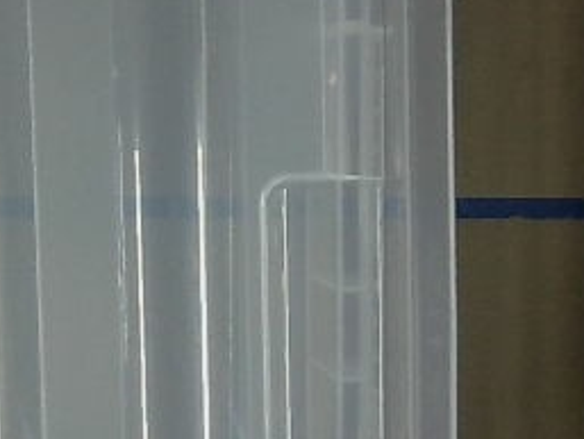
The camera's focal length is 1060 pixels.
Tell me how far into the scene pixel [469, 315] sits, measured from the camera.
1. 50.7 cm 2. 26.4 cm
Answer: 1
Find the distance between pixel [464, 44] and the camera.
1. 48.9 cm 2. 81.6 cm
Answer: 1
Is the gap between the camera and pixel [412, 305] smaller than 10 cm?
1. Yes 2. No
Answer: 2
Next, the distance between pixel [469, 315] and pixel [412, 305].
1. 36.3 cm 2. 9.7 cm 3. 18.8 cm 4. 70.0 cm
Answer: 3
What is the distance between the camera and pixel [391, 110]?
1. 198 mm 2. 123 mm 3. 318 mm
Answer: 3
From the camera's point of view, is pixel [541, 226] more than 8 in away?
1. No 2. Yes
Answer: 2
